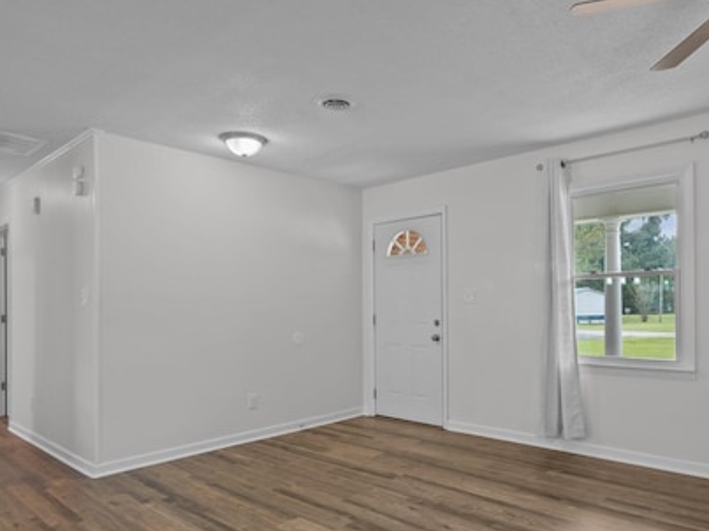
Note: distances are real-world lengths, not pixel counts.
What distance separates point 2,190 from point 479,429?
5.77m

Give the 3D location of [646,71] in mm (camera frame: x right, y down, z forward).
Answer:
(1731, -1142, 2914)

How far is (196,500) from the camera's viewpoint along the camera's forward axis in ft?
11.1

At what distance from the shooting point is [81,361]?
14.1 feet

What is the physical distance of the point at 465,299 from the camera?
498 centimetres

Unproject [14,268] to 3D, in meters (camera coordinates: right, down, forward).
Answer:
(-3.43, 0.07, 5.77)

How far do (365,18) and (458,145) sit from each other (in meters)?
2.06

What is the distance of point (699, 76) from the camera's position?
295 cm

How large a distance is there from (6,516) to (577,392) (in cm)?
405

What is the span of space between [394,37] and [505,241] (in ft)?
8.17

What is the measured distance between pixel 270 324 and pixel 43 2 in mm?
3169

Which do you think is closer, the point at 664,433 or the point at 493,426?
the point at 664,433

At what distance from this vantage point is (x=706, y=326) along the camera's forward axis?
3391mm

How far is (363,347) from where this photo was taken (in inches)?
236

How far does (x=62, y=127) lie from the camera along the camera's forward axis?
4.24 m

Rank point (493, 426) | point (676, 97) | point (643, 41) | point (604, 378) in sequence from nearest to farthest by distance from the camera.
point (643, 41) → point (676, 97) → point (604, 378) → point (493, 426)

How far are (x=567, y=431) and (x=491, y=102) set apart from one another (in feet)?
8.68

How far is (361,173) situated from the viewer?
5.43 meters

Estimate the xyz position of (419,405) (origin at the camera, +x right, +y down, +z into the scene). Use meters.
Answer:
(0.71, 1.52, 5.30)

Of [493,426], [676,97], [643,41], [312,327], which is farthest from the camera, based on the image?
[312,327]

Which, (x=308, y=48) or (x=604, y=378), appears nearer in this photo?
(x=308, y=48)

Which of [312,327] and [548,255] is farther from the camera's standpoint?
[312,327]

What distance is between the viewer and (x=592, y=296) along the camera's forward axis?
410 cm
